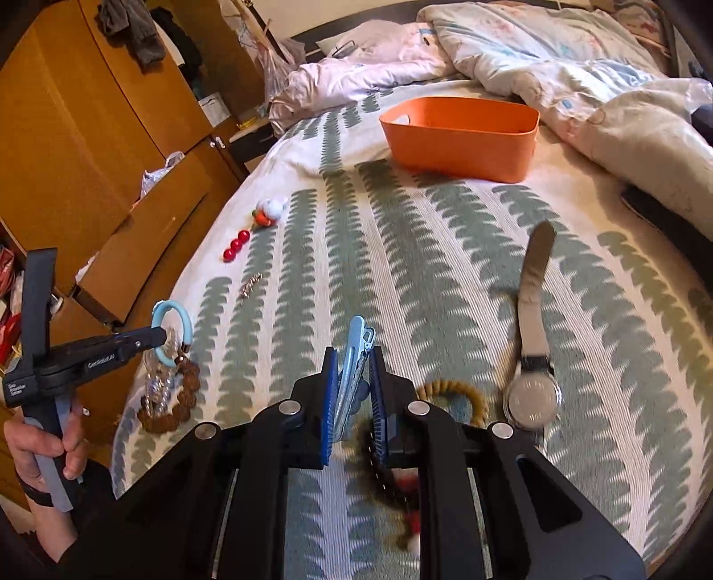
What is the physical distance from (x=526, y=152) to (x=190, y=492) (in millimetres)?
343

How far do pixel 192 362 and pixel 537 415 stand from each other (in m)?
0.318

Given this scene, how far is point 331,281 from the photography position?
0.267m

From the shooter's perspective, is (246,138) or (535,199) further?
(246,138)

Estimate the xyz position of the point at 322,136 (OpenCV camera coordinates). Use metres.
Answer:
(-0.076, -0.386, 0.635)

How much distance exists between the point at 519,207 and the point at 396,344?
0.577ft

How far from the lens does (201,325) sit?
301 mm

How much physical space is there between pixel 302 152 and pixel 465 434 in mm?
625

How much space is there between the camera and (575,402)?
11.6cm

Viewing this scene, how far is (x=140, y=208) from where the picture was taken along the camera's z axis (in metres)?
0.765

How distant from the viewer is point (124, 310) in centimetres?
68.8

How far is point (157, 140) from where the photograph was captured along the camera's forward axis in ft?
3.212

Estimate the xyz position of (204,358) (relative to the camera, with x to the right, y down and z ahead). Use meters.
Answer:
(-0.162, 0.079, 0.265)

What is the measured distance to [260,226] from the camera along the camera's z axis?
1.339ft

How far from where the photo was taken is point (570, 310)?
0.486ft

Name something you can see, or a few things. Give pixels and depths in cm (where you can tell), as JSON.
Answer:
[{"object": "light blue hair clip", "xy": [354, 357], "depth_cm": 11.9}, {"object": "tan bead bracelet", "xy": [452, 387]}, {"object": "rumpled duvet", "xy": [557, 57]}, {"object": "wristwatch", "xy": [533, 379], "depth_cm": 13.3}, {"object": "brown bead bracelet", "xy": [182, 403]}, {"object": "orange bin", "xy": [464, 134], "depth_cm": 23.6}]

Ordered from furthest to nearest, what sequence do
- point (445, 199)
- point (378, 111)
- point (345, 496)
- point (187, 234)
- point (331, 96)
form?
point (187, 234) → point (331, 96) → point (378, 111) → point (445, 199) → point (345, 496)

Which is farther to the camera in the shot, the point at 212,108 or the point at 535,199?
the point at 212,108
